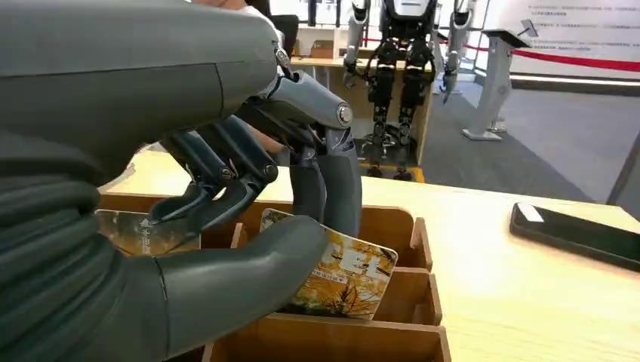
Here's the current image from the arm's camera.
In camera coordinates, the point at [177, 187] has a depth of 48.1 cm.
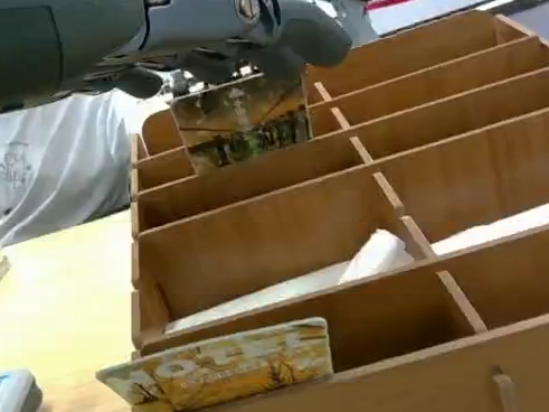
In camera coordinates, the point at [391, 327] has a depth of 14.0 cm.
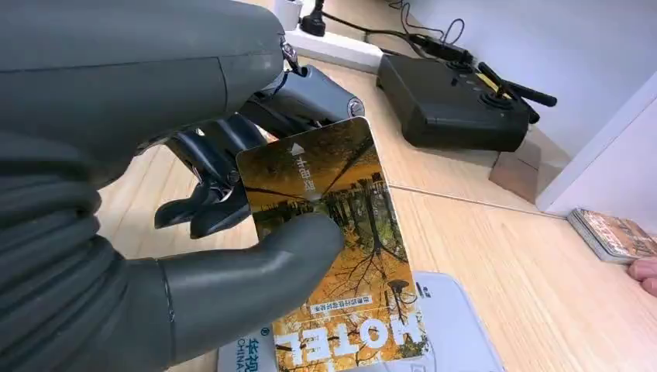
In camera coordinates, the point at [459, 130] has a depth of 32.9 cm.
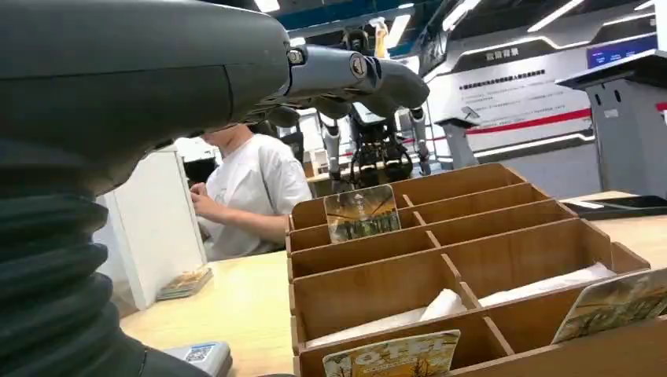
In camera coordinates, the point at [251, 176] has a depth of 81.1 cm.
